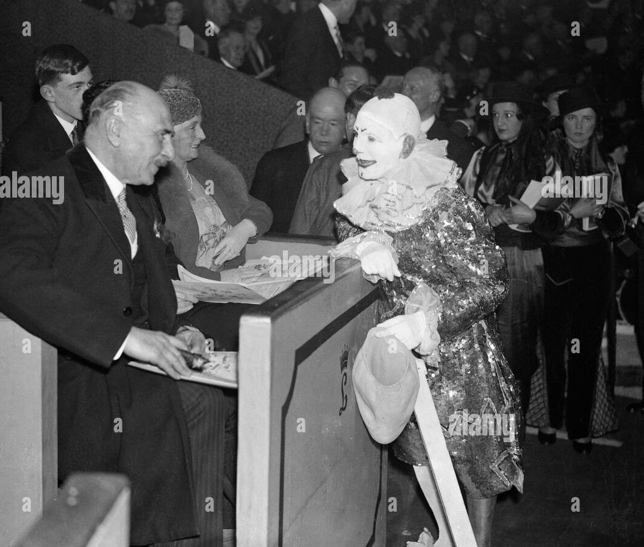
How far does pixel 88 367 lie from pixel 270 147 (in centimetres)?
393

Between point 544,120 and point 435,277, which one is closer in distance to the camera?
point 435,277

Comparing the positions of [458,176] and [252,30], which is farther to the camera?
[252,30]

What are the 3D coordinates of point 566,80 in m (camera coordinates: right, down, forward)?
(1.42, -1.12, 5.67)

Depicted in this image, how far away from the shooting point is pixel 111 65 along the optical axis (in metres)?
6.42

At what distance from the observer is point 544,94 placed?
565 cm

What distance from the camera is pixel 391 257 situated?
9.71 ft

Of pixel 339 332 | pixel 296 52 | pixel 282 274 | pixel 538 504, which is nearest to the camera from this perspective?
pixel 339 332

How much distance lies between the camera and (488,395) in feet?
10.3

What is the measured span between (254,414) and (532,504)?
2377 mm

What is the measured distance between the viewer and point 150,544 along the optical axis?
9.27 ft

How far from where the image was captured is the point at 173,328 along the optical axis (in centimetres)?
291

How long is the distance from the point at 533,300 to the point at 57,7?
3.65m

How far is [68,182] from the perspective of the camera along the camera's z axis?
2.64 m

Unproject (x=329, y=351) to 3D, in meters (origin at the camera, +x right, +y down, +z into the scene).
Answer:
(0.02, 0.22, 2.73)

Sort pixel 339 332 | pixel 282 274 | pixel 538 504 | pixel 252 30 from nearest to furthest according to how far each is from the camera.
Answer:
1. pixel 339 332
2. pixel 282 274
3. pixel 538 504
4. pixel 252 30

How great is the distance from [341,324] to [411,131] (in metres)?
0.67

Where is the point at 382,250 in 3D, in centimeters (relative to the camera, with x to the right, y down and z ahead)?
(18, -7, 295)

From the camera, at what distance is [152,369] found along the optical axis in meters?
2.65

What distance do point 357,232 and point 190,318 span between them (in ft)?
2.26

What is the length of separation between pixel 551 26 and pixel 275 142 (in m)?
3.08

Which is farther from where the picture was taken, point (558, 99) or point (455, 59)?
point (455, 59)

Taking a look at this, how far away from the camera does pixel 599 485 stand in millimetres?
4412
